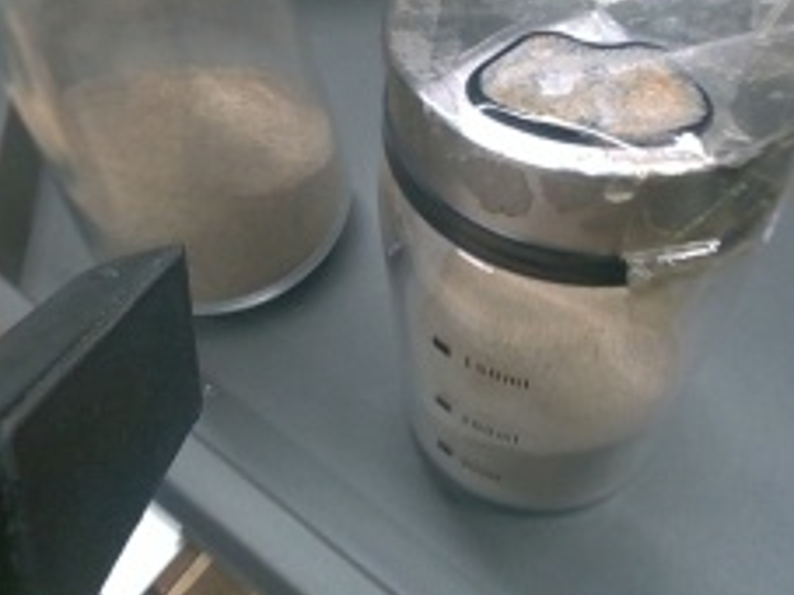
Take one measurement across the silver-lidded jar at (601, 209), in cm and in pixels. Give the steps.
Actual span ≈ 4.3 cm
Edges: (387, 124), (728, 261)
Span in the image = √((728 − 387)² + (261 − 124)²) = 367 px
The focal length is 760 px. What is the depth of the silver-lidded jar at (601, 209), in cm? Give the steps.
Distance = focal length × actual span / span in the image = 760 × 4.3 / 367 = 8.9 cm
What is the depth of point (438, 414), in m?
0.130
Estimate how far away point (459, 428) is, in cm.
12.8
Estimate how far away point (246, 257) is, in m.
0.161
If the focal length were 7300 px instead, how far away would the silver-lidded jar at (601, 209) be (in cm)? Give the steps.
Distance = focal length × actual span / span in the image = 7300 × 4.3 / 367 = 85.5 cm
